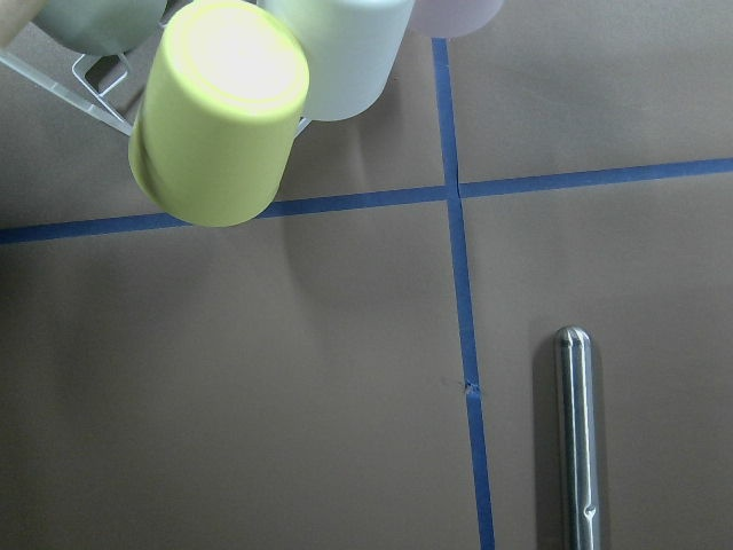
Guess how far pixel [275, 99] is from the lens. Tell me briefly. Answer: Approximately 20.4cm.
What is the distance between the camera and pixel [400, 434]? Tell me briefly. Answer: 36.0cm or so.
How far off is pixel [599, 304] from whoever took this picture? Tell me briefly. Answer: Around 36.2cm.
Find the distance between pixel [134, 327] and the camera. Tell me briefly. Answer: It's about 35.1cm away.
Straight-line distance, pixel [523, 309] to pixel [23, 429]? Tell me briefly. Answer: Looks like 34.2cm.
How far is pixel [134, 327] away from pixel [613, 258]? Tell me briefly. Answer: ~32.4cm
